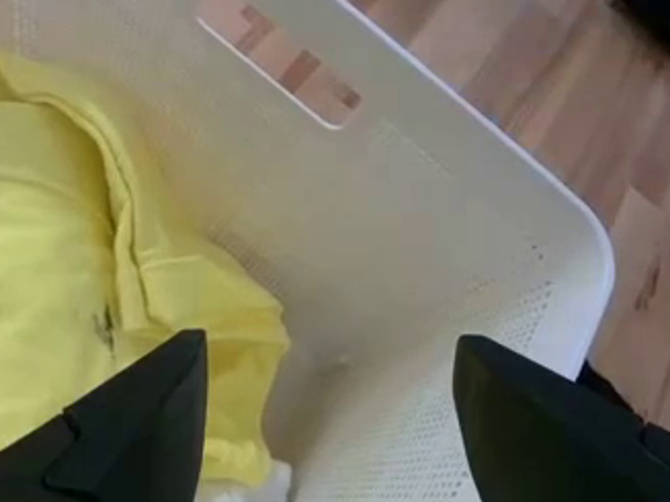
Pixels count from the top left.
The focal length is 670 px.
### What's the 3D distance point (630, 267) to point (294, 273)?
0.333 m

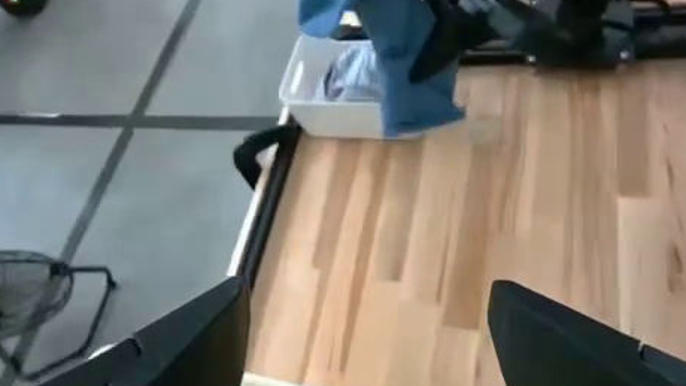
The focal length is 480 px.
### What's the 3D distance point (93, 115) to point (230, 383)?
2.566 m

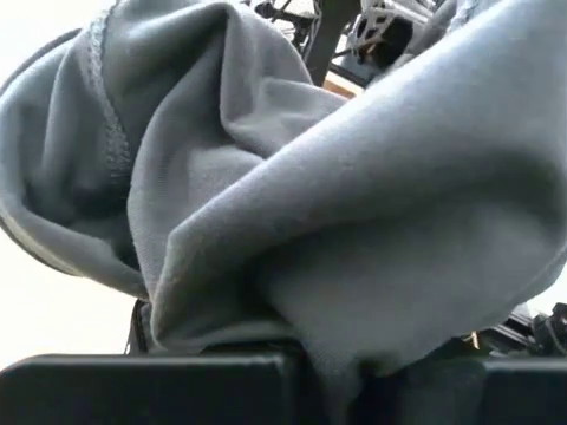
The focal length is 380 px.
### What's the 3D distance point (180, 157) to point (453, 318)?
0.066 m

